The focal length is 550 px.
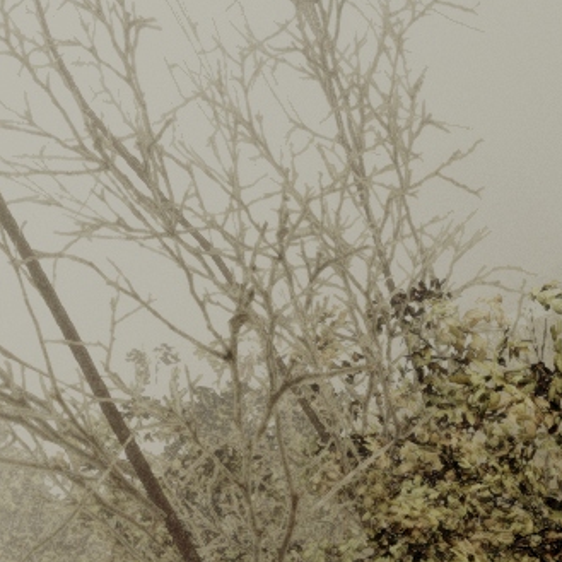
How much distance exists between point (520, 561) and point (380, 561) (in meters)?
1.27

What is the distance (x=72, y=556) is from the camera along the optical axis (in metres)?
8.55

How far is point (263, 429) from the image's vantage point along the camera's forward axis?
2870mm

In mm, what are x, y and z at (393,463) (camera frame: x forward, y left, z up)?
(3843, -824, -1365)

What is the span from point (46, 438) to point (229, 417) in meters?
4.56

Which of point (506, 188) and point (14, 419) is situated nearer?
point (14, 419)

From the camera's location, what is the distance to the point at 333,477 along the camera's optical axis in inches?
149

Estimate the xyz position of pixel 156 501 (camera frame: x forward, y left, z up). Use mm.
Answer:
(3382, 823, -1468)

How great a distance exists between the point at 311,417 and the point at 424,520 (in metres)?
2.04

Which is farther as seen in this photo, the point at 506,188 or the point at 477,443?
the point at 506,188

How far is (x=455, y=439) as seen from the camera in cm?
327

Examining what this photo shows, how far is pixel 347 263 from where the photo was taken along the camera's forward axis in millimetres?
4526

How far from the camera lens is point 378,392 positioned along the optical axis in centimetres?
463

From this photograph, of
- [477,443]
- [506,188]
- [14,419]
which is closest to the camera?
[477,443]

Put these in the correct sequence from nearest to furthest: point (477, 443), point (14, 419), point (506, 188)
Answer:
point (477, 443)
point (14, 419)
point (506, 188)

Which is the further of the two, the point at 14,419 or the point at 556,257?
the point at 556,257

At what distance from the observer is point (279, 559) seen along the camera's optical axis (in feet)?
10.3

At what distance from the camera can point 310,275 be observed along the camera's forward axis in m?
3.66

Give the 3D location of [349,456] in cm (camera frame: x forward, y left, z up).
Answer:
(421, -55, -144)

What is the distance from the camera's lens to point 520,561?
3.39 meters
